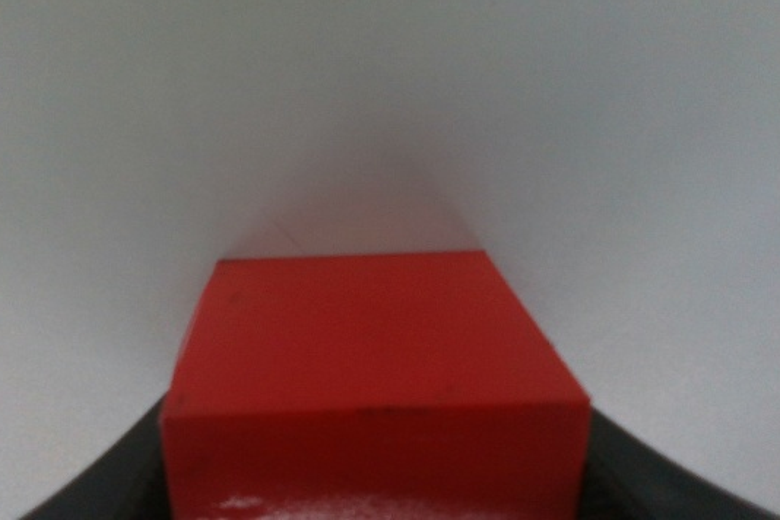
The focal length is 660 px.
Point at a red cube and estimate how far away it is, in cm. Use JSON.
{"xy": [374, 376], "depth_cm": 8.3}
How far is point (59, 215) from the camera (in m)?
0.112
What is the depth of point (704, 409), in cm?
13.5
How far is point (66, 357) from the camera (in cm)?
12.1
